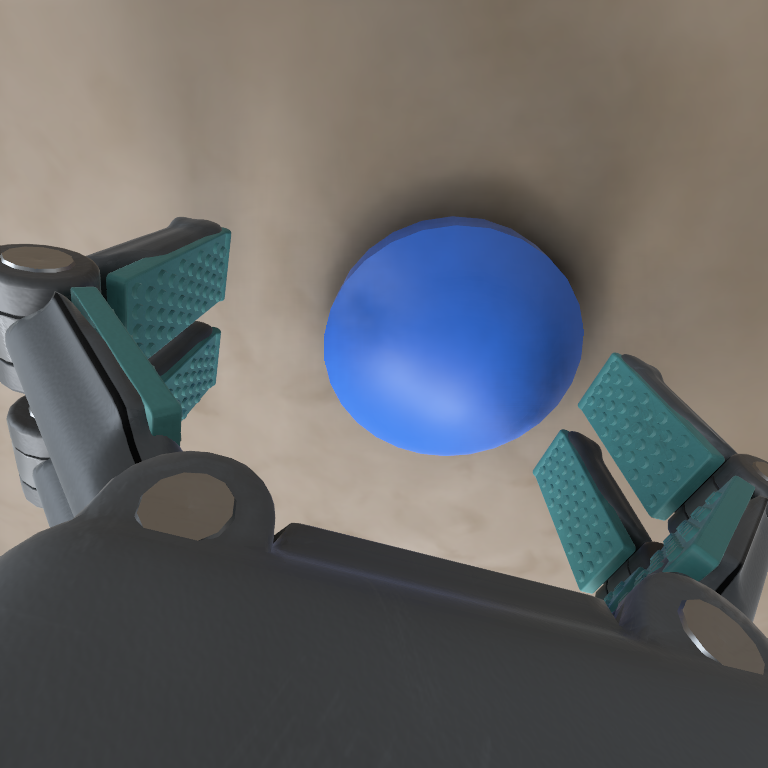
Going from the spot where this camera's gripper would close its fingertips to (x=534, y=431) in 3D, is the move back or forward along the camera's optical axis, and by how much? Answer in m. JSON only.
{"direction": "forward", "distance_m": 0.050}

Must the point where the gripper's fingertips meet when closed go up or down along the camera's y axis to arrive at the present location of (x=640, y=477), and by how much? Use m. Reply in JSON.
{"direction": "down", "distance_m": 0.028}

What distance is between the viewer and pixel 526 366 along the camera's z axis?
12.7 cm

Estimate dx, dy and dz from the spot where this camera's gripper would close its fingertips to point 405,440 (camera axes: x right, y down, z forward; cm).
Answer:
(0.2, 2.5, 1.9)

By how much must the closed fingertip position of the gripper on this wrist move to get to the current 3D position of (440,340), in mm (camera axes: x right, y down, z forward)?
(10, -8, -7)

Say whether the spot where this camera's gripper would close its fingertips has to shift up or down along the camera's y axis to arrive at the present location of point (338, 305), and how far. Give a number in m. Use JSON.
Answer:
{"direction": "up", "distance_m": 0.021}

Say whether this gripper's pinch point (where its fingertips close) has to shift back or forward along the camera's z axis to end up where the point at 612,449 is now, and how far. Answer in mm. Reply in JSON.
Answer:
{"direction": "back", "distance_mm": 18}

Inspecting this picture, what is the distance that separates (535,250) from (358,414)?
81 millimetres

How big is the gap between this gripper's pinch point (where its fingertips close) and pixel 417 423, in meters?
0.022

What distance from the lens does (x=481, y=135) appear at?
0.124m

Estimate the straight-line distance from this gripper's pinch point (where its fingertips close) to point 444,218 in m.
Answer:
0.051

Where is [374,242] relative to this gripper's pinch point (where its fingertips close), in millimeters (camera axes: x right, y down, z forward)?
(-9, -43, 13)

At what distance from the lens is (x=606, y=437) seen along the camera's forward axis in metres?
0.115

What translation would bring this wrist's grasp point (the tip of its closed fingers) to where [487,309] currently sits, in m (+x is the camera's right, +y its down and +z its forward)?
(0.024, -0.016, -0.009)

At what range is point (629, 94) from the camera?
0.117 metres

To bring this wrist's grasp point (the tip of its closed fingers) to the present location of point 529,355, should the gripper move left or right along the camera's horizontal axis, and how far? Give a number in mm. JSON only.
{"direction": "right", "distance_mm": 38}

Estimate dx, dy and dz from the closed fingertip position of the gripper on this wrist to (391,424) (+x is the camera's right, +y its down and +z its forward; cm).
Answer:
(-0.4, 1.9, 1.4)

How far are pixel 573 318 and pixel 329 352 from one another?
0.267 ft

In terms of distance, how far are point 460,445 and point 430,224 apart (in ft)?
0.244

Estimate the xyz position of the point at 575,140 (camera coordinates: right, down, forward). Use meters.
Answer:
(0.057, -0.072, 0.123)
